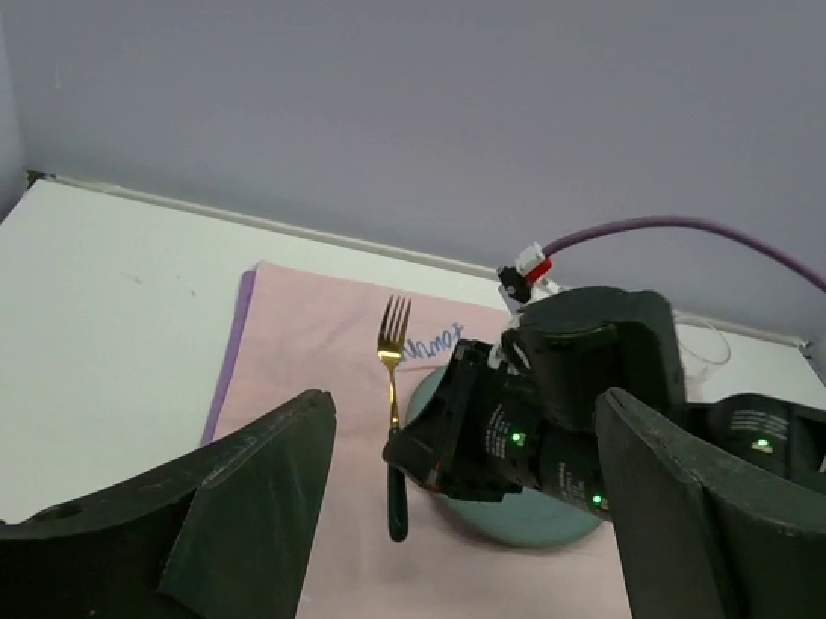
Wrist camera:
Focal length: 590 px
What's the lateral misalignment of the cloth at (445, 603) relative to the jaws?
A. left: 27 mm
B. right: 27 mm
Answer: A
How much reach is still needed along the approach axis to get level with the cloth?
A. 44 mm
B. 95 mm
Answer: A
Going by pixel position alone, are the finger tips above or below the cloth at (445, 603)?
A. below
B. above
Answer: B
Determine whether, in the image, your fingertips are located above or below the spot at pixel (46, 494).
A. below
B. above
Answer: B
